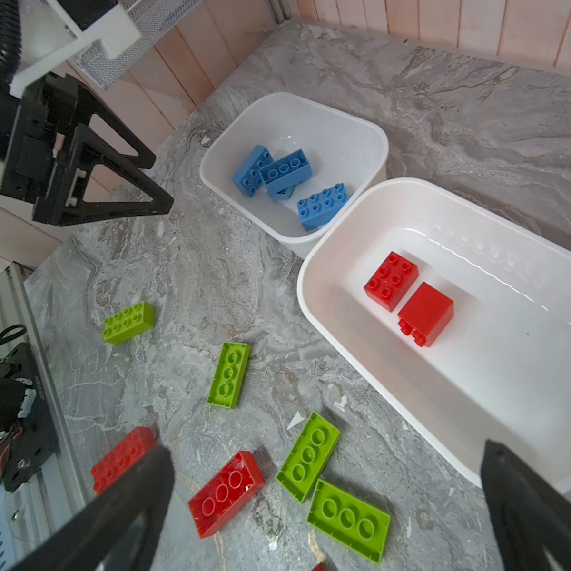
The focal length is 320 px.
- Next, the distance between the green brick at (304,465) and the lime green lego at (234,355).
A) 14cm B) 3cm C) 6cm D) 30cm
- A) 14cm
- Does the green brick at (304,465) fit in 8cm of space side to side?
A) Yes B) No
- A) Yes
